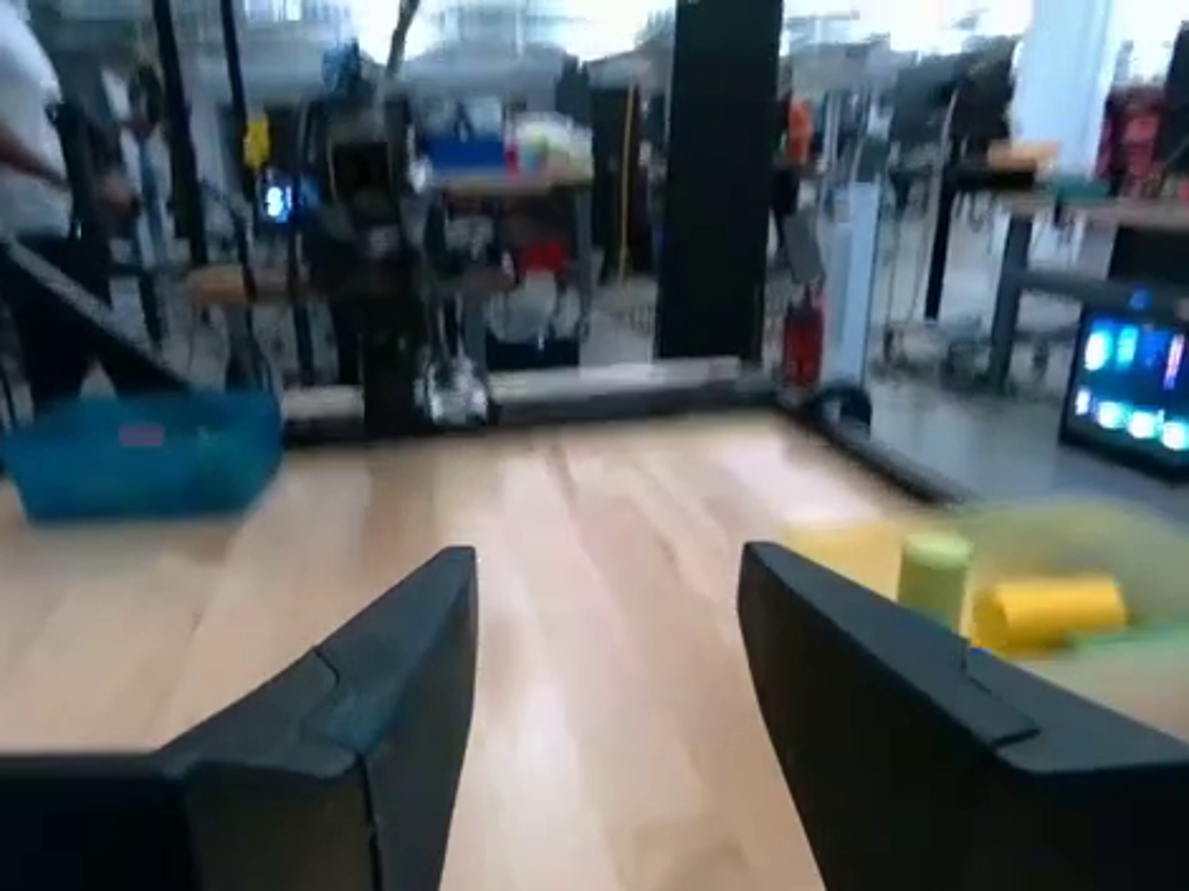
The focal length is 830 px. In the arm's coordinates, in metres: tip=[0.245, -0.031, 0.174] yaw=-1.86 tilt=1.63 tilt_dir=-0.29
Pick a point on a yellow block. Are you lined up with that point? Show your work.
Yellow block: at (1028, 611)
Where the gripper would land if it went straight down: below the image
Gap right in the image ≈ 0.234 m
Gap up in the image ≈ 0.264 m
Image right, in the arm's axes = (cos(yaw), sin(yaw)) = (cos(-1.86), sin(-1.86)) = (-0.285, -0.958)
Image up, in the arm's axes = (-sin(yaw), cos(yaw)) = (0.958, -0.285)
Move = gap right × image right + gap up × image up = 0.234 × (-0.285, -0.958) + 0.264 × (0.958, -0.285) = (0.186, -0.299) m
Goal = tip + move = (0.245, -0.031) + (0.186, -0.299) = (0.431, -0.330) m
Length of the move = √(0.186² + (-0.299)²) = 0.352 m
Lined up (within 0.02 m)? 0.352 ≥ 0.02, so no
